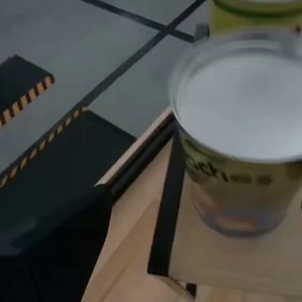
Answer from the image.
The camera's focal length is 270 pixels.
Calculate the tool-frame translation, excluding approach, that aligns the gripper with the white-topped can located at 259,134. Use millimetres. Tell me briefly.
13mm right and 31mm up, then it's aligned.
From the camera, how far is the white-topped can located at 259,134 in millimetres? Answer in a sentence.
It's roughly 90mm from the lens.
